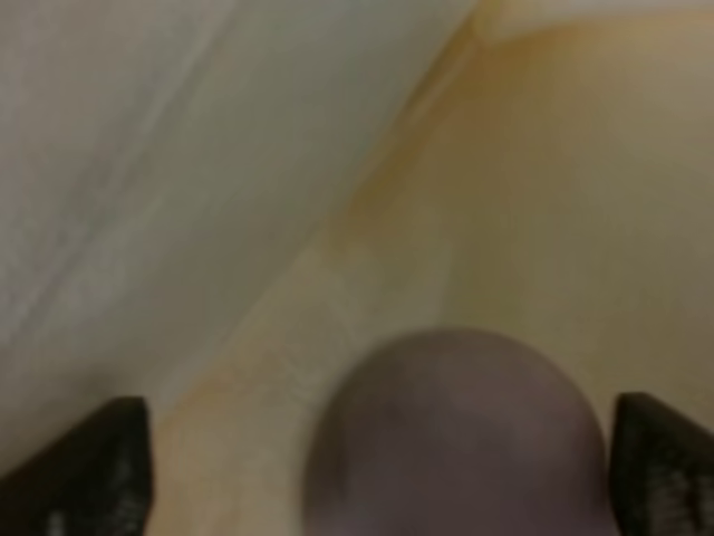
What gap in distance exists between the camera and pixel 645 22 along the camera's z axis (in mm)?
235

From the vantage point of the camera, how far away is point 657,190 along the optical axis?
22.4cm

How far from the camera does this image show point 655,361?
214 mm

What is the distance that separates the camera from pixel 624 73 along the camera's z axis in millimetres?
234
